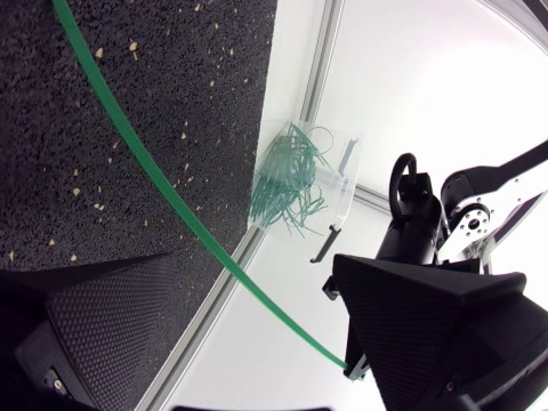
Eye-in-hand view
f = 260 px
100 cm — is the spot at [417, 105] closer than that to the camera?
Yes.
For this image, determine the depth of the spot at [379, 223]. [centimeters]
80.1 cm.
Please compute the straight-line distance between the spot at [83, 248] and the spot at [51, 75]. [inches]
roughly 4.0 in
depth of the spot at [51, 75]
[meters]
It's roughly 0.065 m from the lens.
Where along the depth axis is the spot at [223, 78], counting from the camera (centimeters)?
Roughly 20.2 cm from the viewpoint.
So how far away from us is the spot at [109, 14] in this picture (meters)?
I'd estimate 0.074 m.
